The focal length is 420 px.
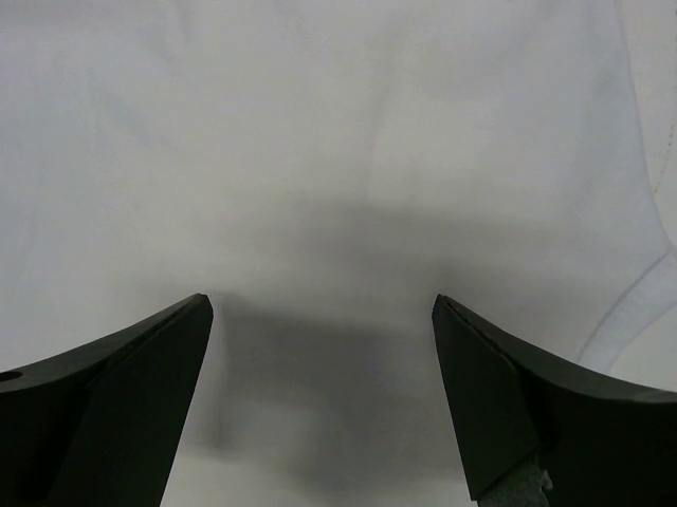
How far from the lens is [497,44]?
15.1 cm

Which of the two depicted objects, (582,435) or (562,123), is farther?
(562,123)

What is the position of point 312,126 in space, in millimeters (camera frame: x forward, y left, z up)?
(158, 10, 51)

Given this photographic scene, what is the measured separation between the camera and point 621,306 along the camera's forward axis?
0.16 metres

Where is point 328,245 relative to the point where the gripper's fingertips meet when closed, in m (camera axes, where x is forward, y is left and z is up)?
(0.013, -0.002, 0.022)

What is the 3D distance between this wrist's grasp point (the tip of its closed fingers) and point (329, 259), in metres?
0.02

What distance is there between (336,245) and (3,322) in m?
0.14

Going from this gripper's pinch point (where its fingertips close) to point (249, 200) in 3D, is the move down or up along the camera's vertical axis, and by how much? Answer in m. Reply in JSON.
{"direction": "up", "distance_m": 0.040}

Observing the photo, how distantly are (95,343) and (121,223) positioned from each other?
8.4cm

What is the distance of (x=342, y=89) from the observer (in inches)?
6.14

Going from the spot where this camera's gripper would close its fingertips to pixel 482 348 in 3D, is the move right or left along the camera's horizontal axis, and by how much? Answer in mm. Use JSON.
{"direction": "right", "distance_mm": 41}

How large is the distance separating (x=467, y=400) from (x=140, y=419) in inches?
3.30

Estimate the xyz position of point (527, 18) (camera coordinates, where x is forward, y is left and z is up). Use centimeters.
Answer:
(15.0, -6.9, 8.8)

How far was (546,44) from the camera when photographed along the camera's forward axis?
5.91 inches

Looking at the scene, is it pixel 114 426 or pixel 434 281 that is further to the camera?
pixel 434 281

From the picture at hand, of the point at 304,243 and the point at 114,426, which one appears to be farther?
the point at 304,243

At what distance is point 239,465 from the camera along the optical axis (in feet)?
0.57

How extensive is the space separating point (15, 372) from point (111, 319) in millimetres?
98

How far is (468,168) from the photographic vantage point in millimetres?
156

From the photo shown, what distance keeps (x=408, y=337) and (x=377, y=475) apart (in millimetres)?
60

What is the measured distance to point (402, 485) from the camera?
0.17 metres

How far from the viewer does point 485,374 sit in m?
0.10

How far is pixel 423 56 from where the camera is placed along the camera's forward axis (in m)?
0.15

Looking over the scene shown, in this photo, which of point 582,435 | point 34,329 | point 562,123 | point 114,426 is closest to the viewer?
point 582,435

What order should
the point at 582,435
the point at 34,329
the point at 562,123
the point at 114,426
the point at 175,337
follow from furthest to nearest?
the point at 34,329 > the point at 562,123 > the point at 175,337 > the point at 114,426 > the point at 582,435

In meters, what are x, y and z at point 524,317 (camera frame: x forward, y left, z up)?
(0.160, -0.072, -0.022)

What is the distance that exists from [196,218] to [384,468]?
0.418 feet
